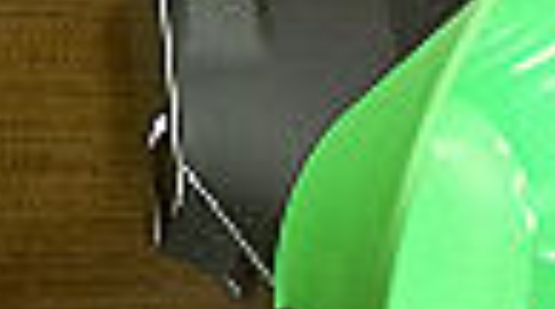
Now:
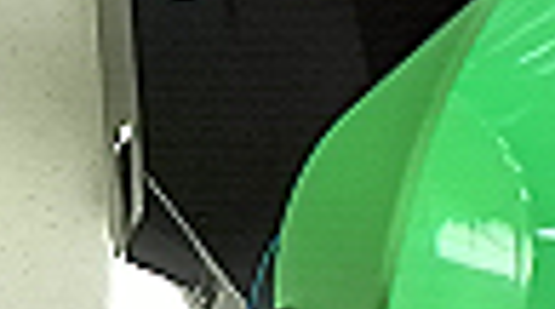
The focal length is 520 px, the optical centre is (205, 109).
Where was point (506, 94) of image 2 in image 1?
moved
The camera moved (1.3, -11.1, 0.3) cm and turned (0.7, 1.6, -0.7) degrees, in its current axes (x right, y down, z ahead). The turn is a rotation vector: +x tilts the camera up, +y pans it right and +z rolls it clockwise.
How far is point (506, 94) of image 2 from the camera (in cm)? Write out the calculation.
In image 1: it moved, so can't triangulate
Depth: about 18.8 cm
